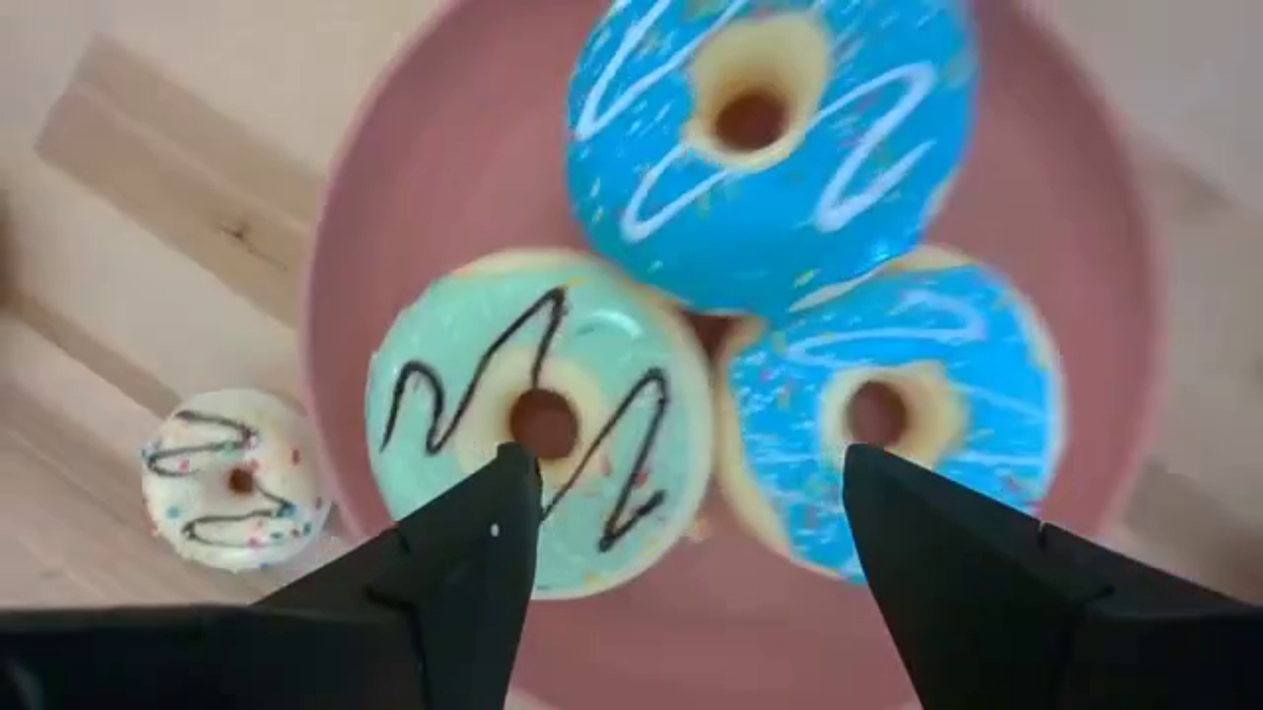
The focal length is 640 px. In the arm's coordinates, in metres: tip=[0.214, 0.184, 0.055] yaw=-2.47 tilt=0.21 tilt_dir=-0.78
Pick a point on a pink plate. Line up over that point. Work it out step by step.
Pink plate: at (1106, 257)
Where the gripper would land: (686, 426)
Offset right in the picture ≈ 0.099 m
Offset up in the picture ≈ 0.036 m
Picture right, in the arm's axes = (cos(yaw), sin(yaw)) = (cos(-2.47), sin(-2.47)) = (-0.783, -0.622)
Picture up, in the arm's axes = (-sin(yaw), cos(yaw)) = (0.622, -0.783)
Move = offset right × picture right + offset up × picture up = 0.099 × (-0.783, -0.622) + 0.036 × (0.622, -0.783) = (-0.055, -0.090) m
Goal = tip + move = (0.214, 0.184) + (-0.055, -0.090) = (0.159, 0.094) m
Length of the move = √((-0.055)² + (-0.090)²) = 0.105 m
Lined up before moving (within 0.02 m)? 0.105 ≥ 0.02, so no
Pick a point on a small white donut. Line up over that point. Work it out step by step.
Small white donut: at (233, 476)
Where the gripper would land: (686, 426)
Offset right in the picture ≈ -0.118 m
Offset up in the picture ≈ -0.023 m
Picture right, in the arm's axes = (cos(yaw), sin(yaw)) = (cos(-2.47), sin(-2.47)) = (-0.783, -0.622)
Picture up, in the arm's axes = (-sin(yaw), cos(yaw)) = (0.622, -0.783)
Move = offset right × picture right + offset up × picture up = -0.118 × (-0.783, -0.622) + (-0.023) × (0.622, -0.783) = (0.078, 0.091) m
Goal = tip + move = (0.214, 0.184) + (0.078, 0.091) = (0.292, 0.275) m
Length of the move = √(0.078² + 0.091²) = 0.120 m
Lined up before moving (within 0.02 m)? 0.120 ≥ 0.02, so no
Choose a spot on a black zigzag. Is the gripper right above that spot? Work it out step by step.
Black zigzag: at (555, 302)
Where the gripper would land: (686, 426)
Offset right in the picture ≈ -0.027 m
Offset up in the picture ≈ 0.025 m
Picture right, in the arm's axes = (cos(yaw), sin(yaw)) = (cos(-2.47), sin(-2.47)) = (-0.783, -0.622)
Picture up, in the arm's axes = (-sin(yaw), cos(yaw)) = (0.622, -0.783)
Move = offset right × picture right + offset up × picture up = -0.027 × (-0.783, -0.622) + 0.025 × (0.622, -0.783) = (0.037, -0.003) m
Goal = tip + move = (0.214, 0.184) + (0.037, -0.003) = (0.251, 0.181) m
Length of the move = √(0.037² + (-0.003)²) = 0.037 m
Lined up (within 0.02 m)? 0.037 ≥ 0.02, so no
